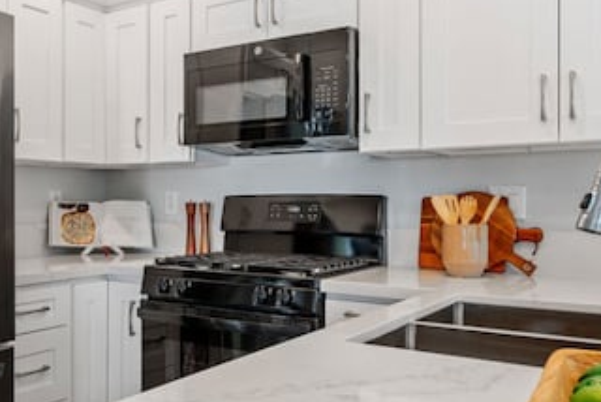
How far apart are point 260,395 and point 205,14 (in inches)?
91.5

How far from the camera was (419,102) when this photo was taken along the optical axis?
2.51 m

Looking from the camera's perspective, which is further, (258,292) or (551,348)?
(258,292)

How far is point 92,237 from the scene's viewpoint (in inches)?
123

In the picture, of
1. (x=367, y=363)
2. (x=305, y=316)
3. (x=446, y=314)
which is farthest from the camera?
(x=305, y=316)

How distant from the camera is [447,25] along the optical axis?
245 centimetres

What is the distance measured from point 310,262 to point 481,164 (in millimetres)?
748

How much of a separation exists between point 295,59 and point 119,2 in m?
1.07

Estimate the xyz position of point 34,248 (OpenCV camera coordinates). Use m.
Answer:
(-1.26, 0.23, 3.02)

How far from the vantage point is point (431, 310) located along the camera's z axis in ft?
5.67

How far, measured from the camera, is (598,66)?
2244 millimetres

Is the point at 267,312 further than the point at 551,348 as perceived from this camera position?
Yes

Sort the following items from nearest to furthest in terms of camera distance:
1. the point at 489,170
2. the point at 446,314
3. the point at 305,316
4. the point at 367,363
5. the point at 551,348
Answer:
the point at 367,363, the point at 551,348, the point at 446,314, the point at 305,316, the point at 489,170

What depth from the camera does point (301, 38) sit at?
264 centimetres

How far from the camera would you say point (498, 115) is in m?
2.37

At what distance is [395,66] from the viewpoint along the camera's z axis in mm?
2545

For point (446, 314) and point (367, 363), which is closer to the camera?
point (367, 363)

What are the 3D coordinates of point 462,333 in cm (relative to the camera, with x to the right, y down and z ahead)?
(36, 30, 159)

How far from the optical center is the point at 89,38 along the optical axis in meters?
3.06

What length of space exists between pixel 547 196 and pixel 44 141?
2.01 m

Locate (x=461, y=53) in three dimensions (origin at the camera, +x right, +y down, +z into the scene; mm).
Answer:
(542, -509, 2434)

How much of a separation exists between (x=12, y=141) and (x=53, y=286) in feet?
2.32

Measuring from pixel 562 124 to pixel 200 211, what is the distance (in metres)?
1.63
